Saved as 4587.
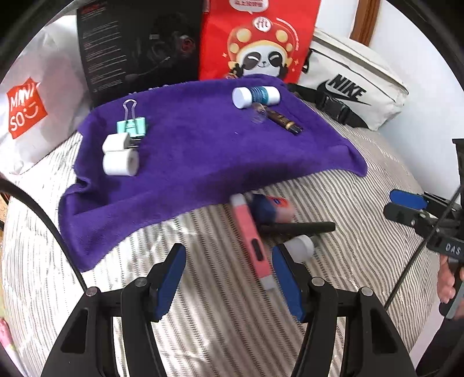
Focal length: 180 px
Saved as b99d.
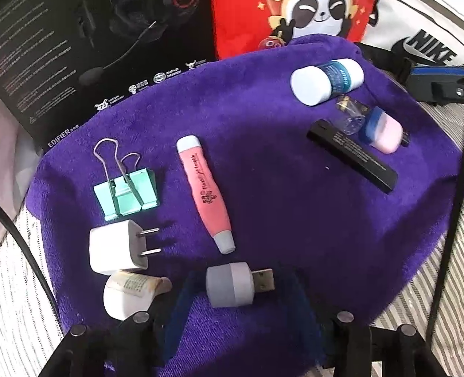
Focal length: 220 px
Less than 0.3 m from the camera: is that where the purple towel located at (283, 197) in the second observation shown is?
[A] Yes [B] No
A
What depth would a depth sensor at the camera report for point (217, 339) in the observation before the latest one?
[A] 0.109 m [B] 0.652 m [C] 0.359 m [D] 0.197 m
A
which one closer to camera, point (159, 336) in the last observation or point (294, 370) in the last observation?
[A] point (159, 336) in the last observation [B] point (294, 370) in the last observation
A
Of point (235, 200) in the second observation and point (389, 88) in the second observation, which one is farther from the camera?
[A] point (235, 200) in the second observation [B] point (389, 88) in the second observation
B
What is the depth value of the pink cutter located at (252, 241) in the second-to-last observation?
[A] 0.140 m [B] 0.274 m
A
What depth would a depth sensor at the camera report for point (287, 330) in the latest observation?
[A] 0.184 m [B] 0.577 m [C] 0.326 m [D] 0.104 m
D
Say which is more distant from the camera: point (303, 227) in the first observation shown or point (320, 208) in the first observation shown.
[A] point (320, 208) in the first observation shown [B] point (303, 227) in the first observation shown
A
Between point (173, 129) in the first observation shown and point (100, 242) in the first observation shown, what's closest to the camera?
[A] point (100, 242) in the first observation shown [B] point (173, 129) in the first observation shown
A
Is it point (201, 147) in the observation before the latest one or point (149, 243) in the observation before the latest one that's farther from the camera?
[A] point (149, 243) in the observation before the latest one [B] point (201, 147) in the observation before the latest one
B
